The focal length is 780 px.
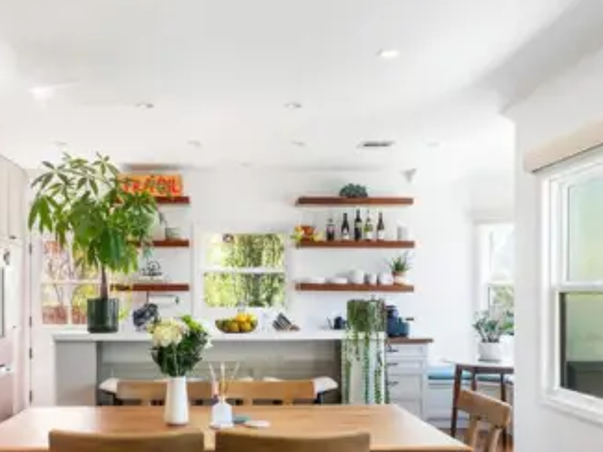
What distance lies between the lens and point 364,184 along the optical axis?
8042 millimetres

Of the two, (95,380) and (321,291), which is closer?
(95,380)

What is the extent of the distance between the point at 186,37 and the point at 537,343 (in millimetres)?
2722

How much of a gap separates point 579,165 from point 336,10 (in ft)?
5.62

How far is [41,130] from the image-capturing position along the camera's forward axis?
5.71 m

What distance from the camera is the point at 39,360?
302 inches

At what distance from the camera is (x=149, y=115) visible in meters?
5.43

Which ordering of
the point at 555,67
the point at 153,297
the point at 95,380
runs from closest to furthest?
1. the point at 555,67
2. the point at 95,380
3. the point at 153,297

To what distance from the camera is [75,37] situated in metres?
3.76

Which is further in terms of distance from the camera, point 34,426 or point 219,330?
point 219,330

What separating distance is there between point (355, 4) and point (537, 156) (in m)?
1.73

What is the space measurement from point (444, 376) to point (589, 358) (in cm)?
287

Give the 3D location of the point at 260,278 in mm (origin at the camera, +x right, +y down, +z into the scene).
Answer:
(-425, 545, 7879)

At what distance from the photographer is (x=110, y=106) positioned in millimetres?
5114

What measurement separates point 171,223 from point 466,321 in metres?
3.17

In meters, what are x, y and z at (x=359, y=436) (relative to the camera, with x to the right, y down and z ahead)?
(0.17, 0.62, 2.27)

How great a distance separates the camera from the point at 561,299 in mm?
4729

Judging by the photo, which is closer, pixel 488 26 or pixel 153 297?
pixel 488 26

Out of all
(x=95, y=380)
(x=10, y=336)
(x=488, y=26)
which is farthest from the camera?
(x=10, y=336)

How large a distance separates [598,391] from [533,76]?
1804mm

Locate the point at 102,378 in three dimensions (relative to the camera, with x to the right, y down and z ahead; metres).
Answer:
(-1.45, 1.11, 5.47)

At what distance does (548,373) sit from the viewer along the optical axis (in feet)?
15.4

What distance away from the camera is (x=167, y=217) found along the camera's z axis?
7.78 m
